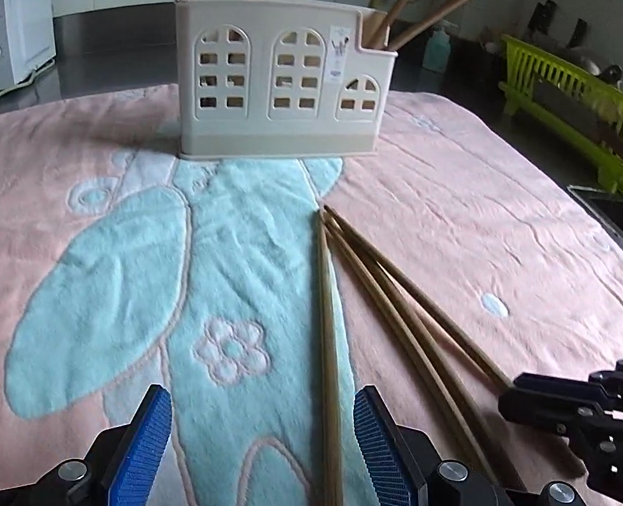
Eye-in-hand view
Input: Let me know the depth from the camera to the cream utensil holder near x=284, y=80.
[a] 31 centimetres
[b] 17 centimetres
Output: a
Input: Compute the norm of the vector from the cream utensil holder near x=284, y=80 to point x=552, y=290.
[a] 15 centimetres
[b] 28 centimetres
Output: b
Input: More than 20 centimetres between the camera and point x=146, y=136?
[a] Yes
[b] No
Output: a
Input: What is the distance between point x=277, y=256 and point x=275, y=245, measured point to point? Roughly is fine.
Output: 1 centimetre
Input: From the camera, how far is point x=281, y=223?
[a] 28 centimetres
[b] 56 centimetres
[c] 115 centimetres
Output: a
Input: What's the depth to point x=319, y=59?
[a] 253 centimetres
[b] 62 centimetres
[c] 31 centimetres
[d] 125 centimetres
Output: c
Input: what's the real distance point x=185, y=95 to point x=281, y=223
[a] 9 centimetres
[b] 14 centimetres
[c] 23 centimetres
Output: b
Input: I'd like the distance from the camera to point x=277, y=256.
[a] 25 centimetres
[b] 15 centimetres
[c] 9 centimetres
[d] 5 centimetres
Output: a
